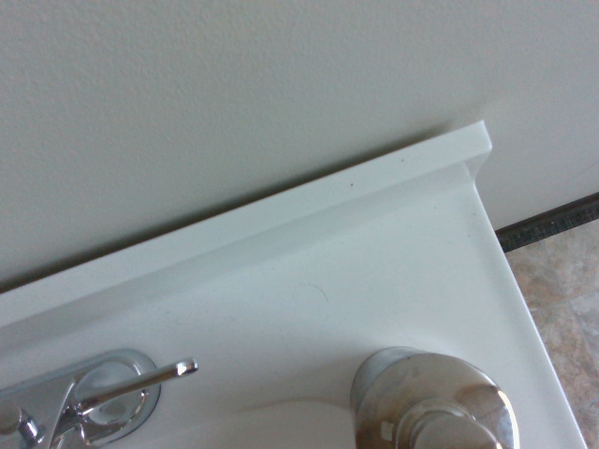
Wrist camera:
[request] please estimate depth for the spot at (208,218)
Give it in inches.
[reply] 13.7
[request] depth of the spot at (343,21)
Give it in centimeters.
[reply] 20.0
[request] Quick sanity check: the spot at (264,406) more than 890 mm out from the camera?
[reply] no
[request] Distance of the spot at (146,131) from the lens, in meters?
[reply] 0.223
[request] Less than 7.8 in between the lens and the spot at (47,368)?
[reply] no
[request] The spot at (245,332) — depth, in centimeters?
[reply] 37.0
